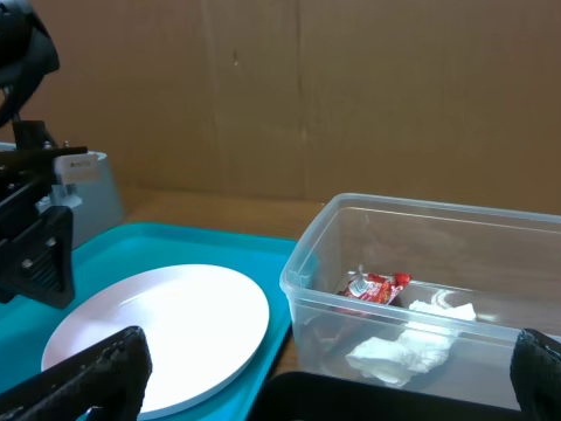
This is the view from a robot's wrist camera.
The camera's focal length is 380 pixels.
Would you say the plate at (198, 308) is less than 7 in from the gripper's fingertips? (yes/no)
no
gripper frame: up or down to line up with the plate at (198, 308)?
down
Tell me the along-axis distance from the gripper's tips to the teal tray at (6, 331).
roughly 20.3 cm
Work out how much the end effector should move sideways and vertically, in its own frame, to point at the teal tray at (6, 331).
30.8 cm to the left; 18.4 cm down
